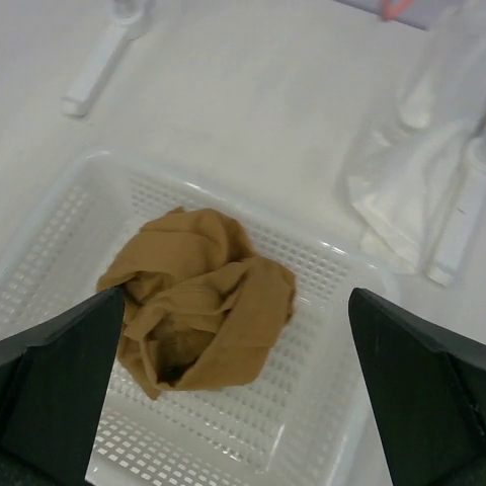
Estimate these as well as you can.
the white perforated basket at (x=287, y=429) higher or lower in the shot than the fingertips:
lower
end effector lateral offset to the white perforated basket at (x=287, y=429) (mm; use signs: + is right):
+50
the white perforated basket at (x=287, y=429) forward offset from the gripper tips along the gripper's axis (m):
0.037
